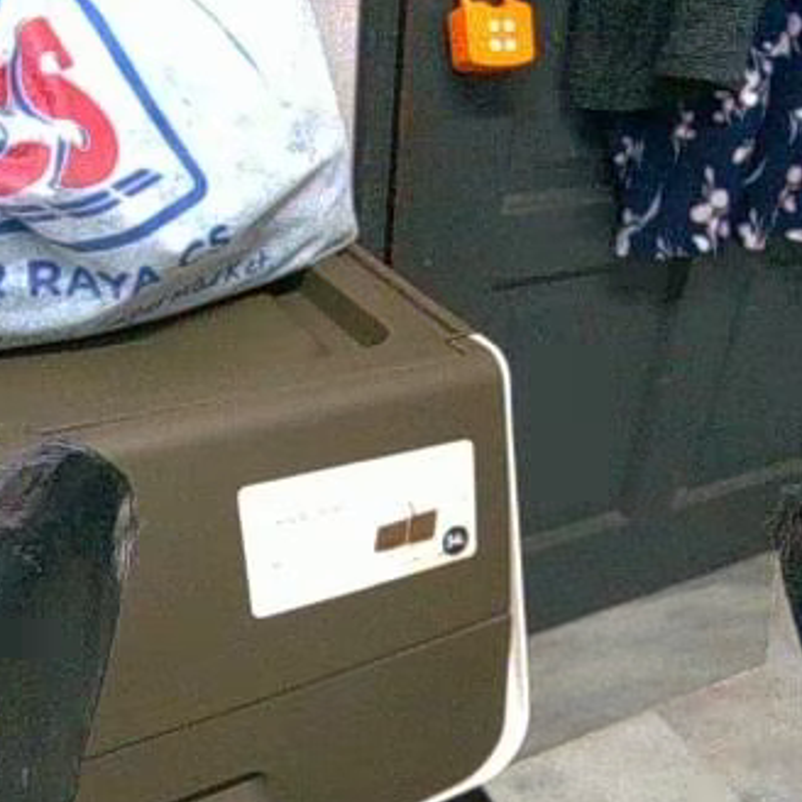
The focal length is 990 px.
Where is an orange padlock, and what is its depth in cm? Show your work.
Location: (490, 35)
Opposite edges: (448, 18), (531, 18)
Span in pixels = 531 − 448 = 83 px
True span ≈ 6.6 cm
Distance = focal length × true span ÷ span in pixels = 990 × 6.6 ÷ 83 = 78.7 cm
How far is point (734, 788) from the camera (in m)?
1.051
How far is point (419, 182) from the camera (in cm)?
83.6
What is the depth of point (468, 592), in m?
0.398
